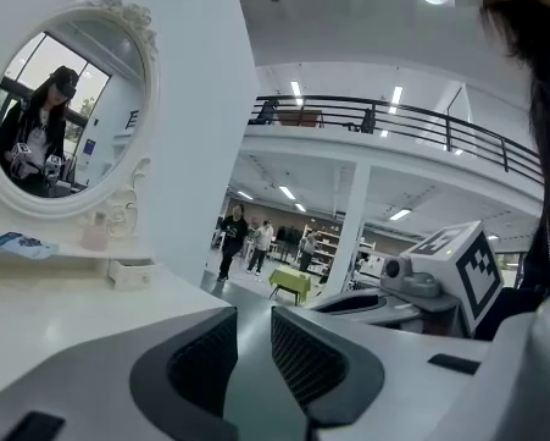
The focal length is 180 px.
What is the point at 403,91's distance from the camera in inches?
146.98

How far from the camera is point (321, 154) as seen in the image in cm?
279.7

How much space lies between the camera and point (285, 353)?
8.6cm

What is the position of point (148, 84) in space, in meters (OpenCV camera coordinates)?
(-0.430, -0.471, 0.460)

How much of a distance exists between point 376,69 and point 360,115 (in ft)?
6.518

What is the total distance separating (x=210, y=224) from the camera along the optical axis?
1074 mm

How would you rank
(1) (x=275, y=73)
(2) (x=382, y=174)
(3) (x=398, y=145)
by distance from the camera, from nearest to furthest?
(3) (x=398, y=145) → (2) (x=382, y=174) → (1) (x=275, y=73)

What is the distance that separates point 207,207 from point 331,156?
7.663 feet

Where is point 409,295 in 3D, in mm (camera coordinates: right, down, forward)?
(121, 67, 142)

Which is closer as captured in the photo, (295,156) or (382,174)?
(382,174)

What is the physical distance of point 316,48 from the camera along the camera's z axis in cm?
298.3

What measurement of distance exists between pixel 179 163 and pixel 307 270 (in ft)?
17.420

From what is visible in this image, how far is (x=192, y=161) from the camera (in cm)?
79.9

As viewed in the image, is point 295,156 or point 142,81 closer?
point 142,81

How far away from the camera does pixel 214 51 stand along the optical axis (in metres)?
0.681

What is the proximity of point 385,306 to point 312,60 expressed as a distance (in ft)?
16.010

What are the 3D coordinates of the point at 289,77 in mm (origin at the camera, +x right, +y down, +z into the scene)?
(474, -3975, 4360)

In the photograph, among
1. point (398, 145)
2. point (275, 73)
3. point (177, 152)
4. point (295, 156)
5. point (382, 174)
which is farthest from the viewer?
point (275, 73)

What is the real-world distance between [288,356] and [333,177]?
3.970 metres

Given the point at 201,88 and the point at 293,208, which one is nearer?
the point at 201,88

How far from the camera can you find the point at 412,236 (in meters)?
4.760

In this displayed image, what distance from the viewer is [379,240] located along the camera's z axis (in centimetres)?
500.1

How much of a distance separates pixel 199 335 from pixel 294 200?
5.415 meters
